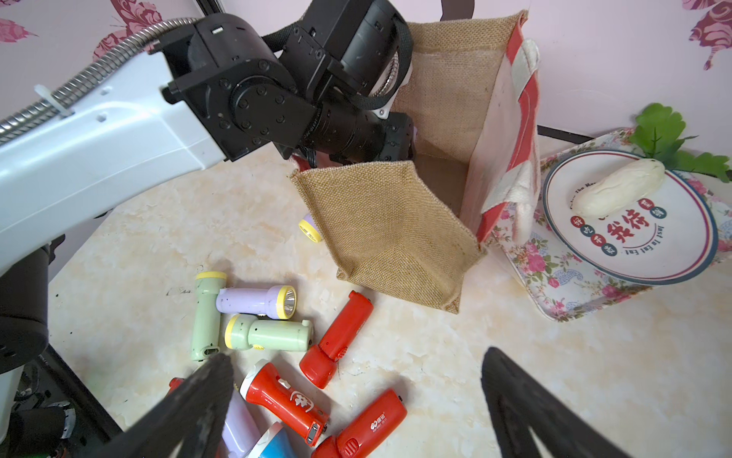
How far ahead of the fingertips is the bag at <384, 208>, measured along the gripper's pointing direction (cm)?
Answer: About 15.8 cm along the axis.
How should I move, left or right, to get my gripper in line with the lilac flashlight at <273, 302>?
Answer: Left, no doubt.
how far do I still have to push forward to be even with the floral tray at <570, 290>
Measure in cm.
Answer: Around 21.9 cm forward.
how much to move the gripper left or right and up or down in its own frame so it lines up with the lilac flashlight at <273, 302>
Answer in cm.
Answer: It's 12.4 cm to the left and 18.0 cm down in the gripper's frame.
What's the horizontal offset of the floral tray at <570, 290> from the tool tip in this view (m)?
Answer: Just about 0.296 m to the right.
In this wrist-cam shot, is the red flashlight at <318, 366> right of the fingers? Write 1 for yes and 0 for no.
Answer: 0
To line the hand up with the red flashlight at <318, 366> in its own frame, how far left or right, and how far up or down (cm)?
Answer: The alignment correction needed for the red flashlight at <318, 366> in gripper coordinates is 5.1 cm to the left and 21.9 cm down.
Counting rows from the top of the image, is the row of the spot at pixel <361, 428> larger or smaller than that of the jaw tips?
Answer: The row number is larger for the spot at pixel <361, 428>.
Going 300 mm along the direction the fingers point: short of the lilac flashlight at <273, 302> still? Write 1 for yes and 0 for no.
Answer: 0
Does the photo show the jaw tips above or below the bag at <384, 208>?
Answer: The jaw tips appear below the bag at <384, 208> in the photo.
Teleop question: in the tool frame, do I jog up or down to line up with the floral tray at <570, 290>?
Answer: To aim directly at the floral tray at <570, 290>, the end effector must shift, in its own frame, down.
